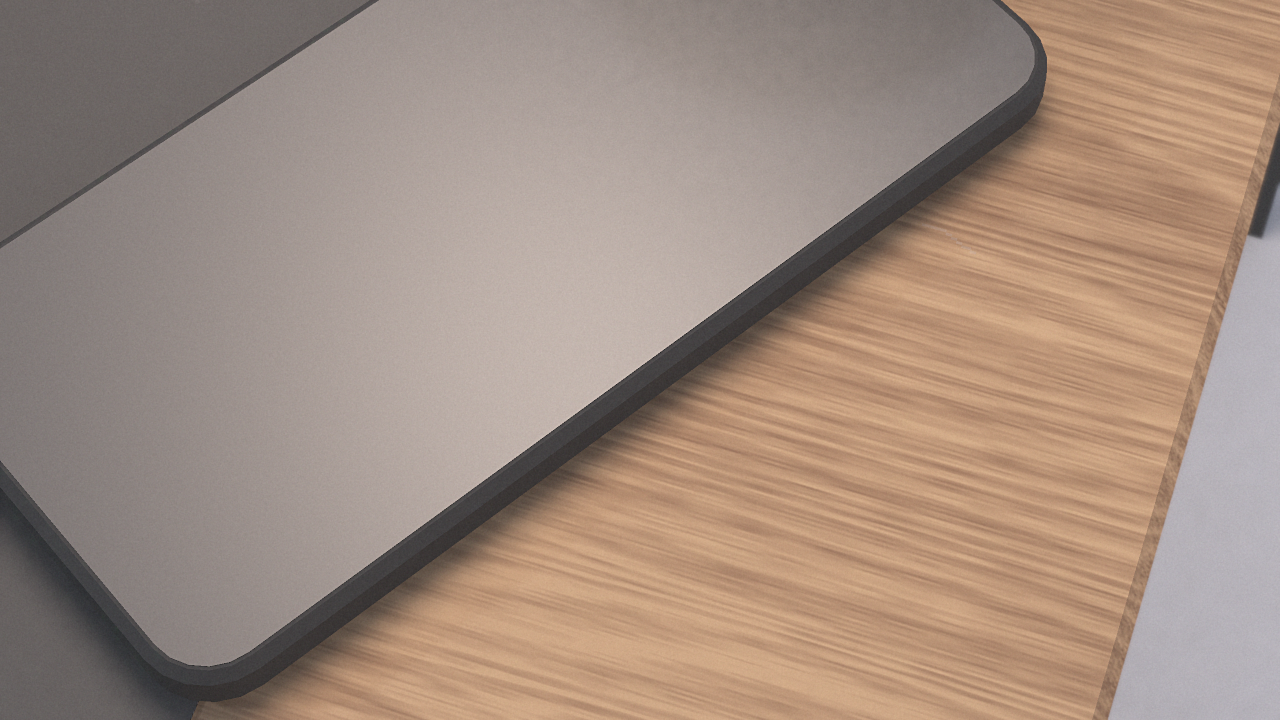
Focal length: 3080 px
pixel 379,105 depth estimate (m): 0.441
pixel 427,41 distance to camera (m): 0.446
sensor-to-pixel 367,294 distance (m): 0.424
